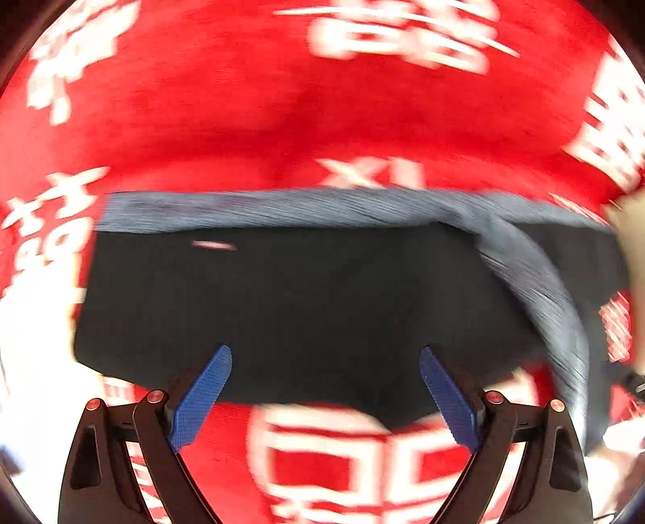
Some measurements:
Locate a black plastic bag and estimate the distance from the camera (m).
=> I can't find the black plastic bag in this picture.
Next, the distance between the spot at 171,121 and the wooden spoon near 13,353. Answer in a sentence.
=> I can't answer that: there isn't a wooden spoon in the photo.
